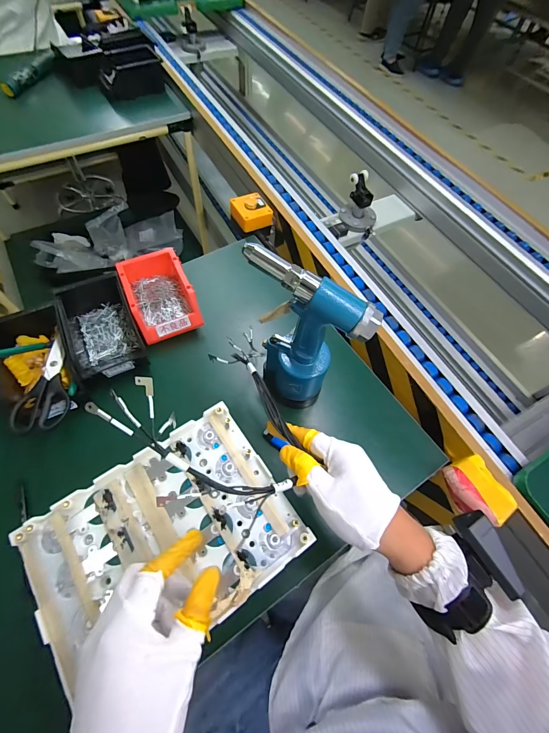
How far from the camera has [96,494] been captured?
12.87 inches

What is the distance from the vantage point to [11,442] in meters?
0.513

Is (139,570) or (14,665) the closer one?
(139,570)

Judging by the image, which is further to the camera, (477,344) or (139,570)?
(477,344)

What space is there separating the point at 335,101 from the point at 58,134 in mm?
1003

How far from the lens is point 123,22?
1.115 m

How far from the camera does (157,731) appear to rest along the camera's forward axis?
0.190 meters

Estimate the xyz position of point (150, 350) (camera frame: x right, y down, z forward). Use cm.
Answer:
(-22.0, -2.8, 56.4)

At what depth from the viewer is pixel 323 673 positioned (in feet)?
1.196

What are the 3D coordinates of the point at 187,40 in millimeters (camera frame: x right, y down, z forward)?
(-396, -1483, 1452)

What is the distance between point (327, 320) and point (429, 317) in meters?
0.986

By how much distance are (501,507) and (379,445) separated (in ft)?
0.622

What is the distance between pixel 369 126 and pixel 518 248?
63.6 cm

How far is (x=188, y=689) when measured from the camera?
21.0 cm

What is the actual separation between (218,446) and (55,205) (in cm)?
216.2

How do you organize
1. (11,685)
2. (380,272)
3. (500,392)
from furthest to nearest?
(380,272) → (500,392) → (11,685)

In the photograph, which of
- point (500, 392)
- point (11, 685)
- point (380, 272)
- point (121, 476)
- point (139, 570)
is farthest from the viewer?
point (380, 272)

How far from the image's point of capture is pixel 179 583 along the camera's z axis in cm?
26.9

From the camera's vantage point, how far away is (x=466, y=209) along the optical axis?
0.898 metres

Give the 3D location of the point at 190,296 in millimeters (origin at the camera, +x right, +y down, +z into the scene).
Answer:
(-148, -123, 564)

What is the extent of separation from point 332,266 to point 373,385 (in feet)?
0.891

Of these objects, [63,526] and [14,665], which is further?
[14,665]

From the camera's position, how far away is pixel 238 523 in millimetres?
326
